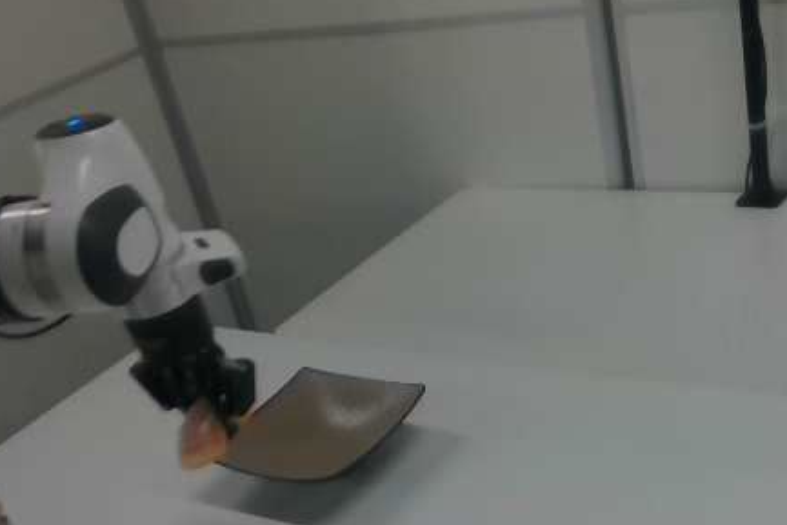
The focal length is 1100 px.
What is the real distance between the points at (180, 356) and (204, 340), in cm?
2.8
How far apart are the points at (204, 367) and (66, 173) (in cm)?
24.6
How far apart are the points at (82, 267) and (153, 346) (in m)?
0.18
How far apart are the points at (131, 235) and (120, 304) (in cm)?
5.8
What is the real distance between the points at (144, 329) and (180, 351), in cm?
3.9
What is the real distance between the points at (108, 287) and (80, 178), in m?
0.09
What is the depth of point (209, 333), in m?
1.08
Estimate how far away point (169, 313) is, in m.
1.05
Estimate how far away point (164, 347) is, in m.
1.05
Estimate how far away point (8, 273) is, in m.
0.89
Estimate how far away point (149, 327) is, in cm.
103.6
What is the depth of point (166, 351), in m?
1.05
